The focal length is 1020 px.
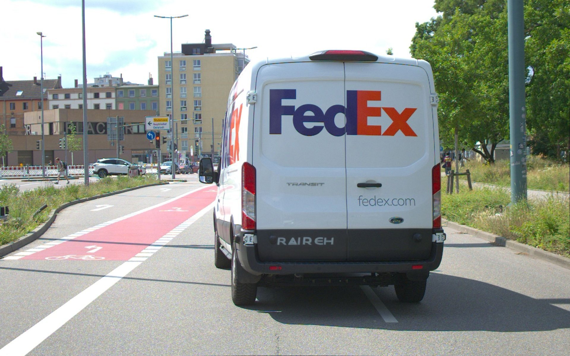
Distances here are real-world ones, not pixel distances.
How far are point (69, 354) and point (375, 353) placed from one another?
8.03 ft

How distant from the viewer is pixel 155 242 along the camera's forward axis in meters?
18.9

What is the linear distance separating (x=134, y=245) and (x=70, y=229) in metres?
4.70

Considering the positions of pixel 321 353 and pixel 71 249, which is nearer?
pixel 321 353

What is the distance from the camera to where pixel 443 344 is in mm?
8473

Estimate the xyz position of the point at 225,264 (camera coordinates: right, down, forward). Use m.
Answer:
(-0.78, 1.21, 13.79)

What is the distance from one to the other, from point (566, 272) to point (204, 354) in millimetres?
7598

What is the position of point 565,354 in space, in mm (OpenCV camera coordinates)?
(2236, 1415, 8039)

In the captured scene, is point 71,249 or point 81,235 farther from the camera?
point 81,235

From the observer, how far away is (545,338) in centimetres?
874

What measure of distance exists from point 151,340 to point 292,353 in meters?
1.26

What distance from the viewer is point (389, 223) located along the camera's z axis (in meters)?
9.32

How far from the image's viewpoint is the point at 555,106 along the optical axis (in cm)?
4889

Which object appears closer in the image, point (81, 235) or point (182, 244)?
point (182, 244)

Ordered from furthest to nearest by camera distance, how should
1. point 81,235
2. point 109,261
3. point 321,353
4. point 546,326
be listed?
point 81,235 > point 109,261 > point 546,326 > point 321,353

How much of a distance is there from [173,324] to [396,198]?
2375 millimetres

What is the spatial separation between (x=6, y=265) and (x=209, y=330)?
6238 mm

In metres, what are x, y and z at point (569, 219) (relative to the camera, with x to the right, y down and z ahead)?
(4.82, 0.76, 17.15)

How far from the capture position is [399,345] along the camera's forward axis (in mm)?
8491

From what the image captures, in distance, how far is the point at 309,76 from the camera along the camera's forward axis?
938 cm

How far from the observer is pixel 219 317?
9.87 meters

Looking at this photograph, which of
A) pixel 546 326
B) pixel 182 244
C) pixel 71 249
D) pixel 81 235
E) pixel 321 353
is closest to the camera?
pixel 321 353

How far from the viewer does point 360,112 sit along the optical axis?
9.37 metres
